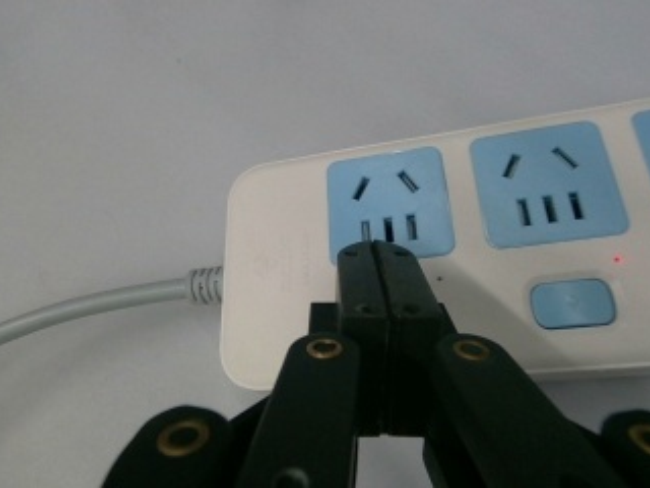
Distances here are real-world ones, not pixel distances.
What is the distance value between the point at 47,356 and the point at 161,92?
0.12 m

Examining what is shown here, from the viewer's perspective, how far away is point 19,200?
0.674ft

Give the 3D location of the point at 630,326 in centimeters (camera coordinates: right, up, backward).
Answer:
(6.9, -1.9, -9.9)

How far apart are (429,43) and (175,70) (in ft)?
0.39

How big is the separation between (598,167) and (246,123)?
13.0cm

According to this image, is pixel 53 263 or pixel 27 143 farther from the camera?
pixel 27 143

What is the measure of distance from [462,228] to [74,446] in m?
0.15

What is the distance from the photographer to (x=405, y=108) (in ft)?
0.55

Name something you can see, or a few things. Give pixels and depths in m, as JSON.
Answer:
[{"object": "small red light", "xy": [618, 259], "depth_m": 0.104}, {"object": "end socket", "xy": [388, 200], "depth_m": 0.125}, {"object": "blue button", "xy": [573, 303], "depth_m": 0.104}]

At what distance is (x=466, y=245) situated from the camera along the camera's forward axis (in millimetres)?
115

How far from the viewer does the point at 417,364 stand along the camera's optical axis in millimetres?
70

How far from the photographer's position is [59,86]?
22.7cm

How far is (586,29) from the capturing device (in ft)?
0.53

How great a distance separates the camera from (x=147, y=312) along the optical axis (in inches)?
6.52

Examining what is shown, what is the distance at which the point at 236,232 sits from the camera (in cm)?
13.4

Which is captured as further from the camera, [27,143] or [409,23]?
[27,143]

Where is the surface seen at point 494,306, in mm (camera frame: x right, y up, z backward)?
(42, -15, -108)
